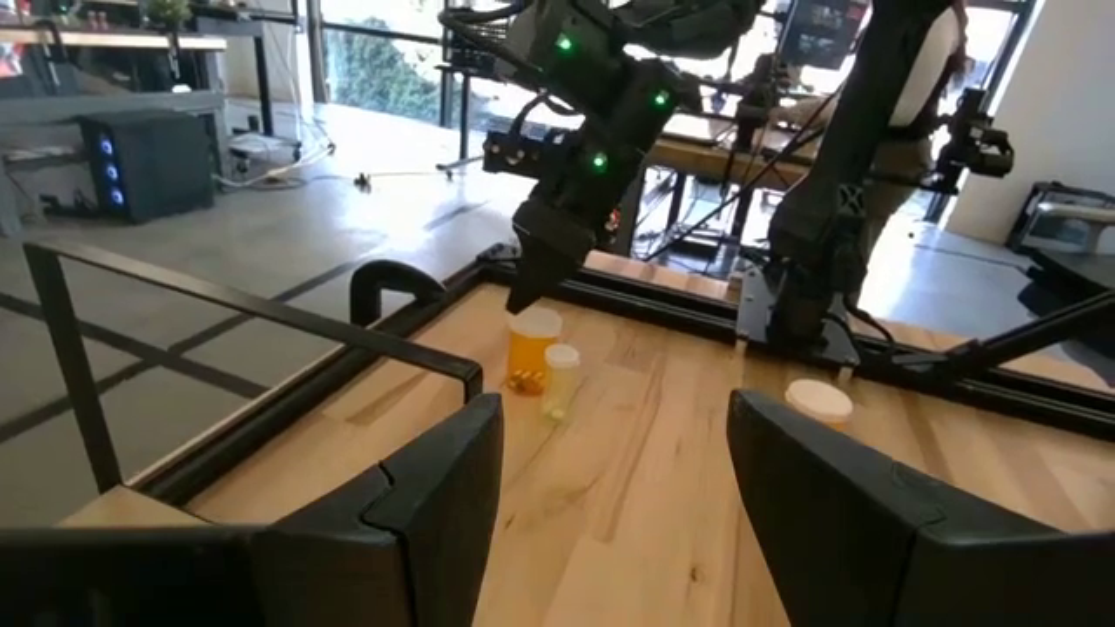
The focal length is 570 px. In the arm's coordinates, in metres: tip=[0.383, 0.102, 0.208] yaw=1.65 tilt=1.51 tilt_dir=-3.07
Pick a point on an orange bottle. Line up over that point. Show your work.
Orange bottle: pixel (528, 349)
Where the gripper would land: below the picture
Error right in the picture ≈ -0.021 m
Error up in the picture ≈ 0.330 m
Picture right, in the arm's axes = (cos(yaw), sin(yaw)) = (cos(1.65), sin(1.65)) = (-0.079, 0.997)
Picture up, in the arm's axes = (-sin(yaw), cos(yaw)) = (-0.997, -0.079)
Move = error right * picture right + error up * picture up = -0.021 * (-0.079, 0.997) + 0.330 * (-0.997, -0.079) = (-0.327, -0.047) m
Target = tip + move = (0.383, 0.102) + (-0.327, -0.047) = (0.056, 0.055) m
Distance to move = sqrt((-0.327)^2 + (-0.047)^2) = 0.330 m
Lined up already (within 0.02 m)? 0.330 >= 0.02, so no
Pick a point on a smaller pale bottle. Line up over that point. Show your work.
Smaller pale bottle: pixel (561, 377)
Where the gripper would land: below the picture
Error right in the picture ≈ 0.007 m
Error up in the picture ≈ 0.294 m
Picture right, in the arm's axes = (cos(yaw), sin(yaw)) = (cos(1.65), sin(1.65)) = (-0.079, 0.997)
Picture up, in the arm's axes = (-sin(yaw), cos(yaw)) = (-0.997, -0.079)
Move = error right * picture right + error up * picture up = 0.007 * (-0.079, 0.997) + 0.294 * (-0.997, -0.079) = (-0.294, -0.016) m
Target = tip + move = (0.383, 0.102) + (-0.294, -0.016) = (0.089, 0.086) m
Distance to move = sqrt((-0.294)^2 + (-0.016)^2) = 0.294 m
Lined up already (within 0.02 m)? 0.294 >= 0.02, so no
